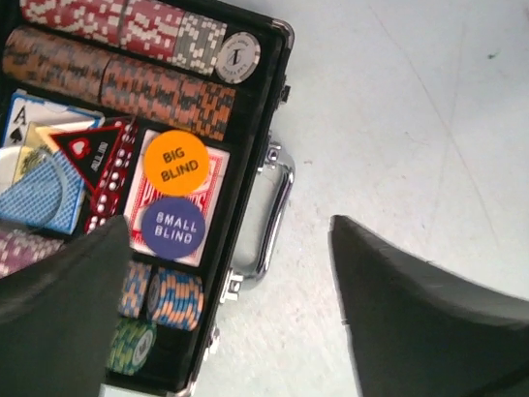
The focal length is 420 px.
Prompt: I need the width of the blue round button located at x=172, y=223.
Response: Approximately 4.7 cm.

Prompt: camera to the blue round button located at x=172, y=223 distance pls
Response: 31.2 cm, roughly.

